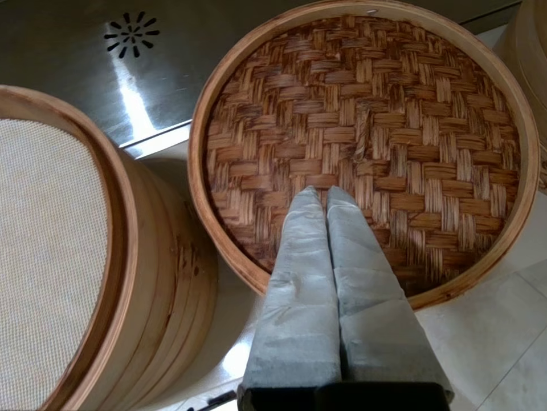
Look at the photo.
[INFO] the point at 33,186 depth: 286 millimetres.
[INFO] depth reading for the point at 404,188: 268 millimetres.
[INFO] the point at 471,159 ↔ the point at 341,72 distance: 123 millimetres.
[INFO] depth to the point at 56,366: 255 millimetres.
[INFO] sensor-to-point at 220,139 distance: 305 millimetres.
[INFO] range to the point at 412,151: 273 millimetres.
[INFO] the point at 471,159 depth value: 271 millimetres.
[INFO] camera-to-point at 341,72 distance: 299 millimetres.
